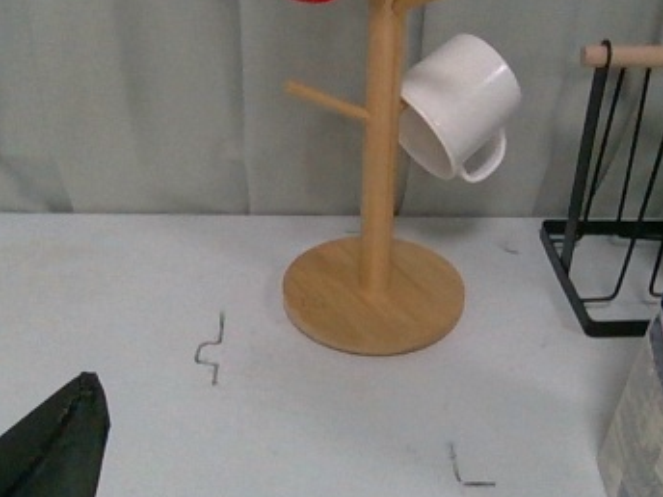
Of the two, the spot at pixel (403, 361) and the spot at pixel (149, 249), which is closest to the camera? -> the spot at pixel (403, 361)
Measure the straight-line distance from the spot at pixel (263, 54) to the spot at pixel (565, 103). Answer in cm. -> 22.5 cm
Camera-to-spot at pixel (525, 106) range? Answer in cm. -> 56.3 cm
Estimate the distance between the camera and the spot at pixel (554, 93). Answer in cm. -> 55.8 cm
